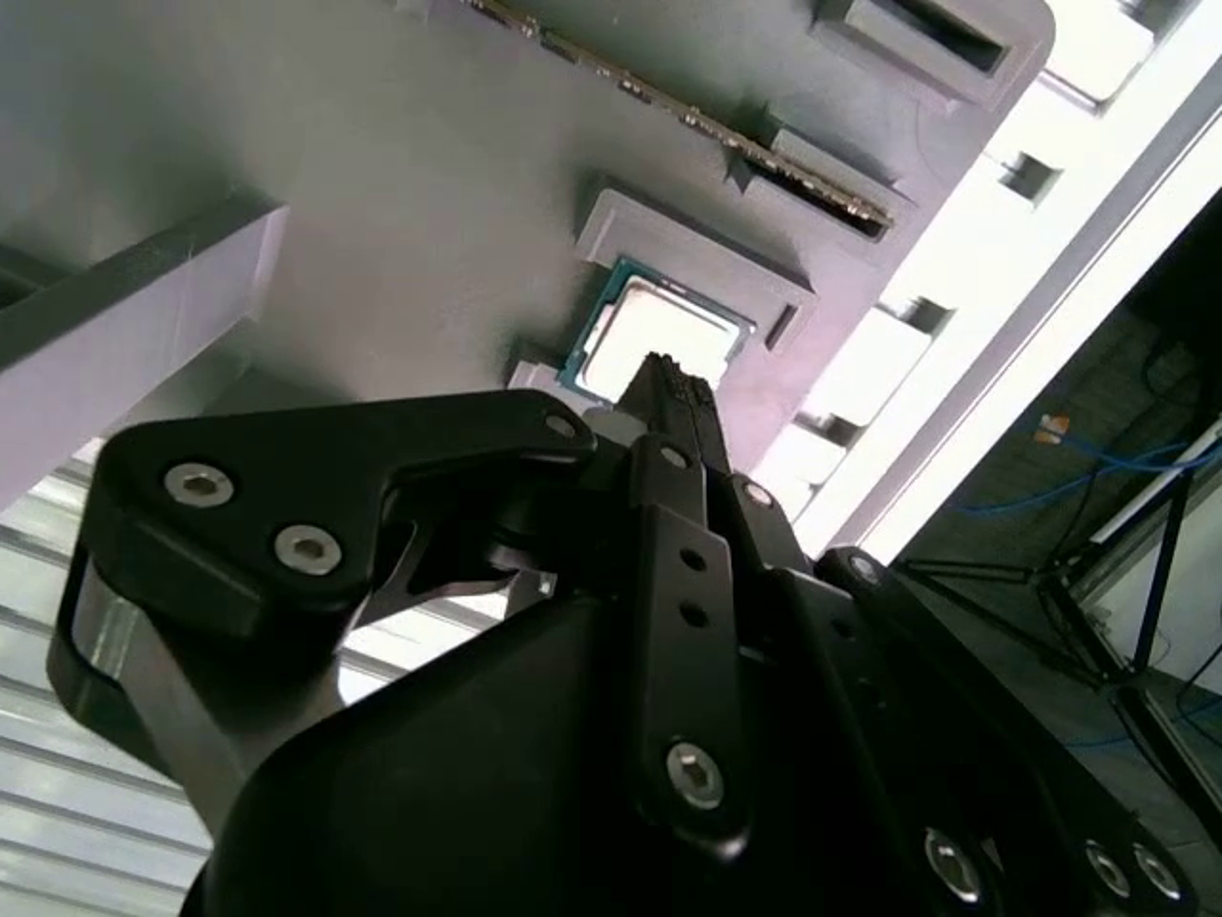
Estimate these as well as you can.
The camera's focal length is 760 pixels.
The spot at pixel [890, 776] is 14.0cm above the table.
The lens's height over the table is 18.5cm.
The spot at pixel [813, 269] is 0.0cm above the table.
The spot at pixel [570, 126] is 0.0cm above the table.
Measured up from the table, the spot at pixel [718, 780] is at 14.5cm.
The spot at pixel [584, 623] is 12.3cm above the table.
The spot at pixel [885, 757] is 13.7cm above the table.
